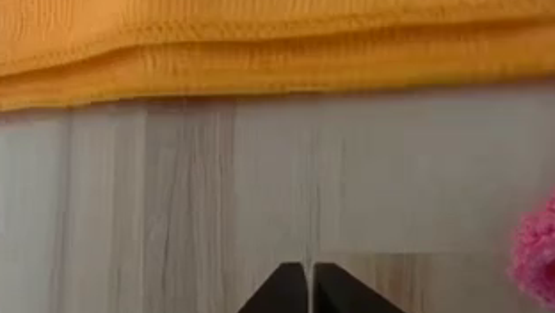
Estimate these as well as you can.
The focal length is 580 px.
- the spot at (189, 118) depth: 14.7 centimetres
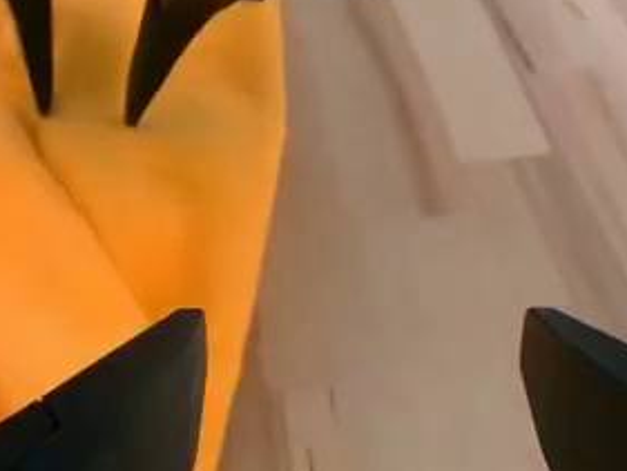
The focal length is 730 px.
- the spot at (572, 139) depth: 31.0 centimetres
